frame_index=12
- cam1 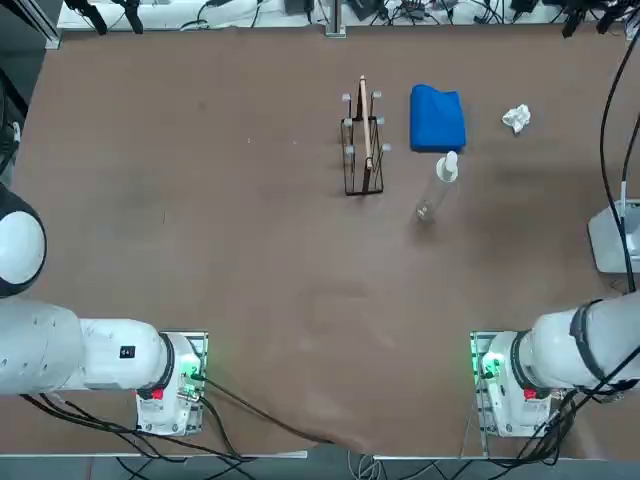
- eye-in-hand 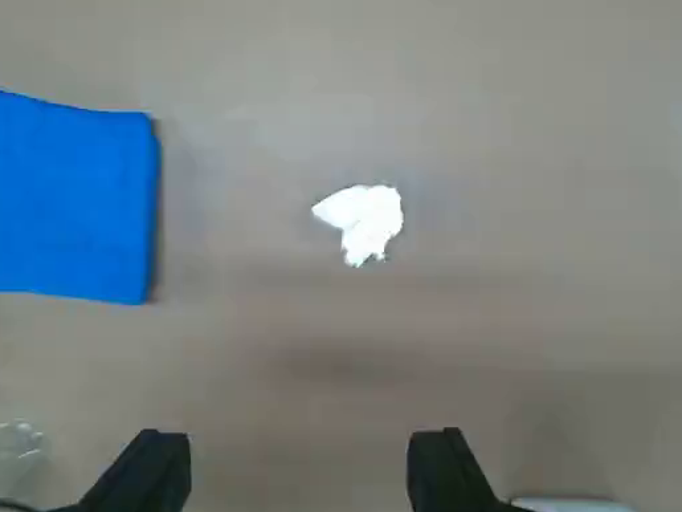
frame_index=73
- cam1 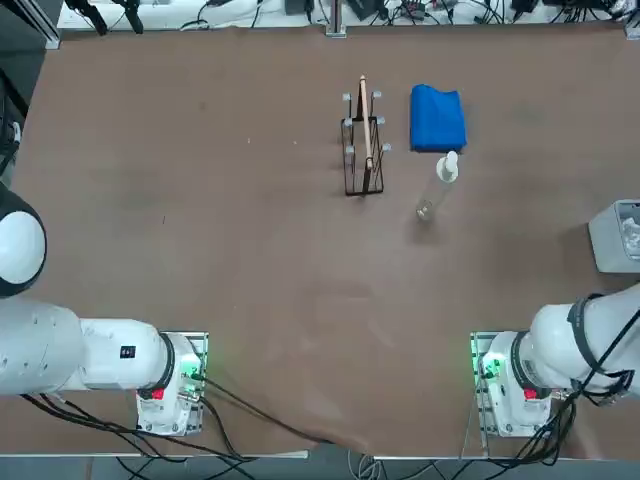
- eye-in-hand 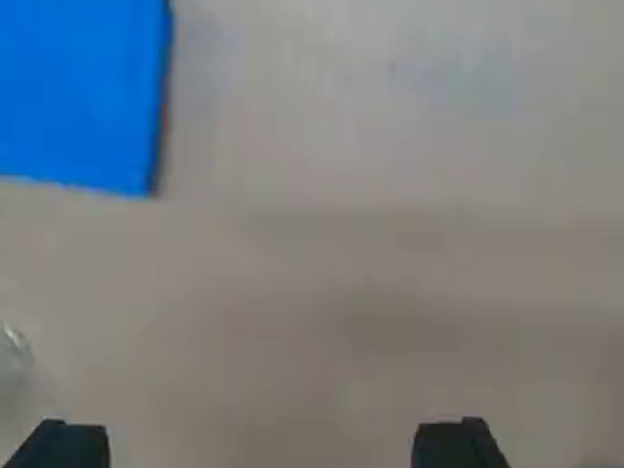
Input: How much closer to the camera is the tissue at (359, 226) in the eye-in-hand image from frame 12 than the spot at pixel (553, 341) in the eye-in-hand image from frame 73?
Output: 0.093 m
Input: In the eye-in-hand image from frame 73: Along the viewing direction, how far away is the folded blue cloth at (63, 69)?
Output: 0.591 m
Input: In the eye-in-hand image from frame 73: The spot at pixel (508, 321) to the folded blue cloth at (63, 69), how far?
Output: 0.433 m
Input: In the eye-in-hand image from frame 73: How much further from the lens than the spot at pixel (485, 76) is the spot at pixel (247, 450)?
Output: 0.089 m
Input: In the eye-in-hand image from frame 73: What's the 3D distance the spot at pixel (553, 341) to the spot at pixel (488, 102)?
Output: 0.211 m
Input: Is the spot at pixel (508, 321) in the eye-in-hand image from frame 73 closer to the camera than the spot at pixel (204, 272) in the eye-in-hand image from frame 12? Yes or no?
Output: No
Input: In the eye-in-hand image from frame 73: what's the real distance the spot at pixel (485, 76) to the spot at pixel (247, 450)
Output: 0.394 m
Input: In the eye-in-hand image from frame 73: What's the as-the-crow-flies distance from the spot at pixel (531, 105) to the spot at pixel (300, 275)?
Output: 0.240 m
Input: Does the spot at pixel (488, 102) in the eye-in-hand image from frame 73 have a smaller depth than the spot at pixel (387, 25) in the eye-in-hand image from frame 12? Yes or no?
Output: No
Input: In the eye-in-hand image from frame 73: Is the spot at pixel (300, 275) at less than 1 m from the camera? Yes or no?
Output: Yes
